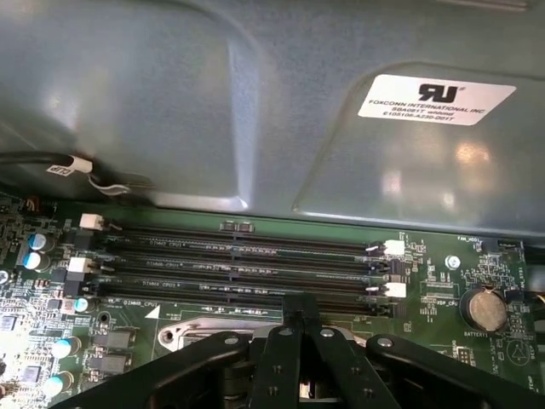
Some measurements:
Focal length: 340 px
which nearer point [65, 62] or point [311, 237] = point [65, 62]
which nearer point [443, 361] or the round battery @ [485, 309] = point [443, 361]
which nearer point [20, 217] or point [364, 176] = point [364, 176]
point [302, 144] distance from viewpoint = 4.0 inches
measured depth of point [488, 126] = 3.3 inches
